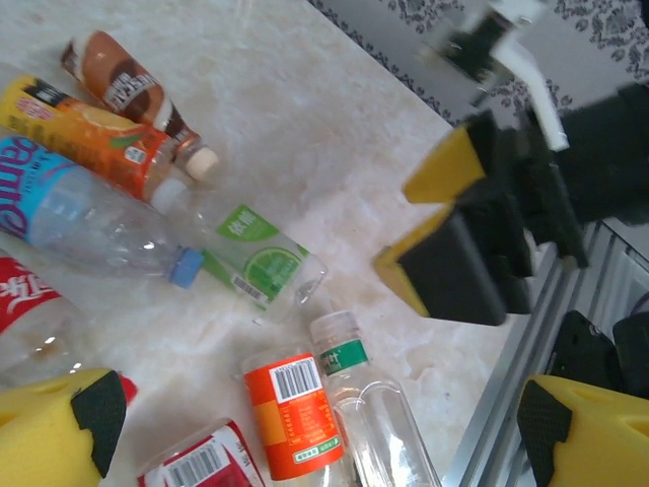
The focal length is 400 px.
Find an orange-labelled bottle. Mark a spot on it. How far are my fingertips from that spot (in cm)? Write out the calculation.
Where the fingertips would meet: pixel (321, 392), depth ≈ 9.4 cm
Orange-labelled bottle: pixel (295, 407), depth ≈ 27.6 cm
Forward = object depth - fingertip depth = 27.6 - 9.4 = 18.2 cm
Right of the fingertips ≈ -1.6 cm
Down from the fingertips ≈ 7.7 cm
Straight-line distance = √(forward² + right² + down²) = √(18.2² + (-1.6)² + 7.7²) = 19.8 cm
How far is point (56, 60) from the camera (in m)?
0.409
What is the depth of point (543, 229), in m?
0.174
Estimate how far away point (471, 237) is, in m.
0.166
